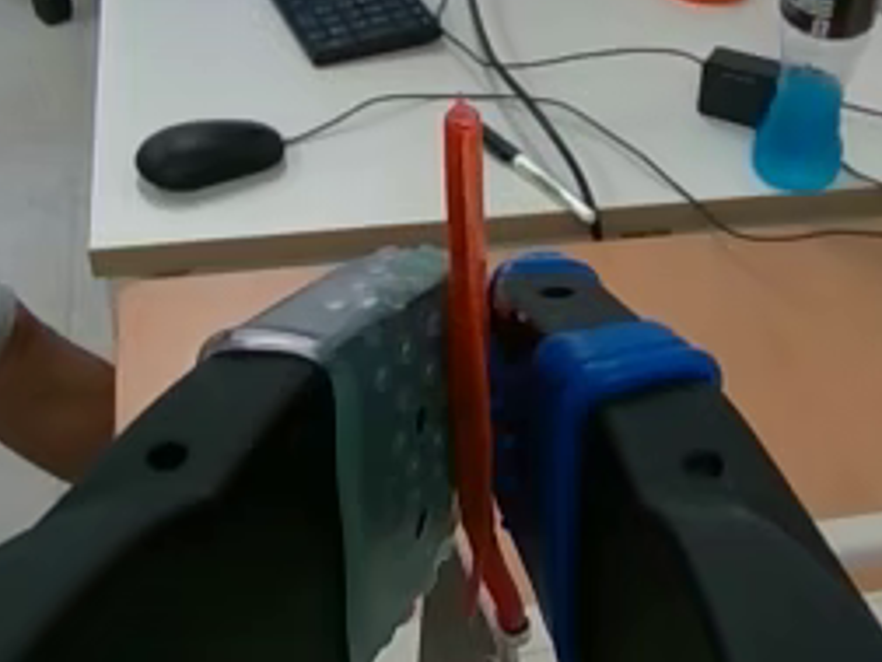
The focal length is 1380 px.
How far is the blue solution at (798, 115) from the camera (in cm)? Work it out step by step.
True size ≈ 9.4 cm
Edge pixels: (798, 68), (798, 190)
Size in the image = 190 − 68 = 122 px
Depth = focal length × true size ÷ size in the image = 1380 × 9.4 ÷ 122 = 106.3 cm
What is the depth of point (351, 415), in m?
0.106
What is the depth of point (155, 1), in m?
1.171
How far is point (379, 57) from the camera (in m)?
1.129
